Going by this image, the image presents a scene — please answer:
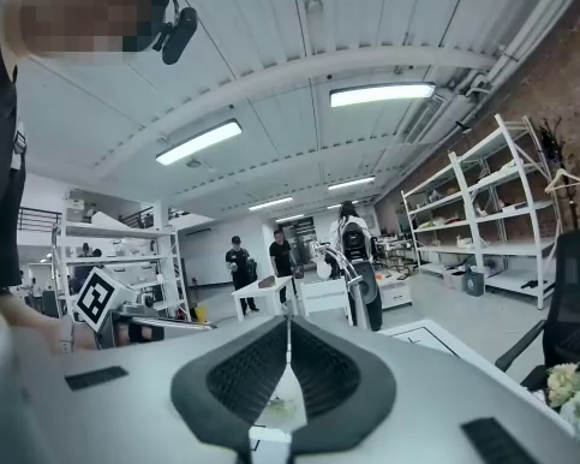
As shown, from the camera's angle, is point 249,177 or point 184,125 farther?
point 249,177

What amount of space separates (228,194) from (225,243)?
4.668ft

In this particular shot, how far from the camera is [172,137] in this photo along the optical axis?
6.820 feet

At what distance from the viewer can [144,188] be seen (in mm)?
3123

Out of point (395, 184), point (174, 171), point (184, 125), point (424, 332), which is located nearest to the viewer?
point (424, 332)

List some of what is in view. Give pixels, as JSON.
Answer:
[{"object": "shelves", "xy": [504, 225]}]

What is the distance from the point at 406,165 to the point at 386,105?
2929 mm

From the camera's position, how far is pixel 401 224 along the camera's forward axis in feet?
15.58

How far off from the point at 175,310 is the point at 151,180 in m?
2.68

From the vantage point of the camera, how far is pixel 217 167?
3.26 metres

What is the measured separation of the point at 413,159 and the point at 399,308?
12.874 ft

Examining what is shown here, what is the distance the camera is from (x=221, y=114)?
1964mm

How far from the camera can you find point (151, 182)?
3.00 meters

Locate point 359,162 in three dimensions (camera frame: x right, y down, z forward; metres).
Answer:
(1.723, -1.713, 4.186)

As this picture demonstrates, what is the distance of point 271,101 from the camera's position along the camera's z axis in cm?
194.7

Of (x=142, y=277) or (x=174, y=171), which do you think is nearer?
(x=142, y=277)

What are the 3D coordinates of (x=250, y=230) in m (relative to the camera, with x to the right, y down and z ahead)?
(-1.094, -0.050, 4.937)

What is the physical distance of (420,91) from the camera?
1.45 meters
